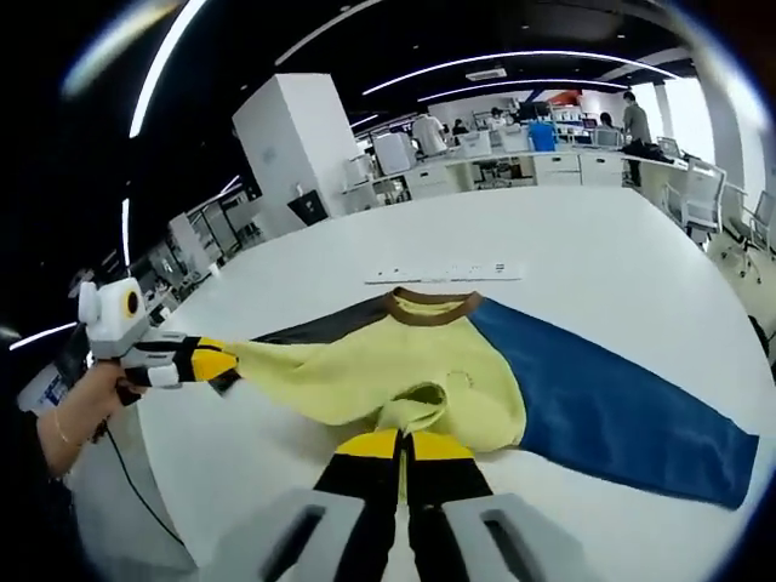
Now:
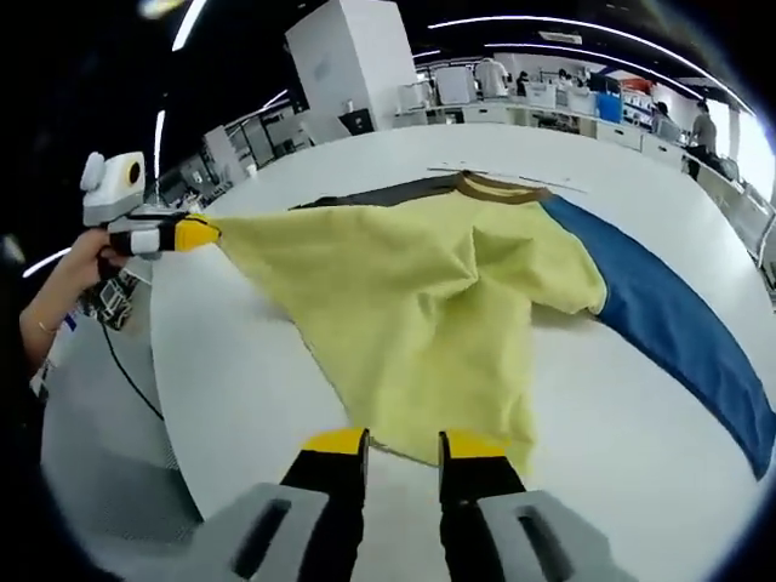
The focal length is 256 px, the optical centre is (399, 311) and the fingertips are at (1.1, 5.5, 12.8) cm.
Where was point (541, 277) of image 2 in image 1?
[467, 416]
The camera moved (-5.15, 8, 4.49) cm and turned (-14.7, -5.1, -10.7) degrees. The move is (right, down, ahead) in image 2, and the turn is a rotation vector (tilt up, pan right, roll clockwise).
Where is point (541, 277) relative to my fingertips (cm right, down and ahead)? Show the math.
Match in image 1: (467, 416)
Lens distortion: too large to triangulate
Estimated depth ≈ 15.9 cm
Right of the camera ≈ 9.9 cm
Down from the camera ≈ -2.4 cm
Offset = (right, down, depth) − fingertips = (9.9, -2.4, 15.9) − (1.1, 5.5, 12.8) = (8.8, -7.9, 3.1) cm
Would closing now pinch that exact spot? no
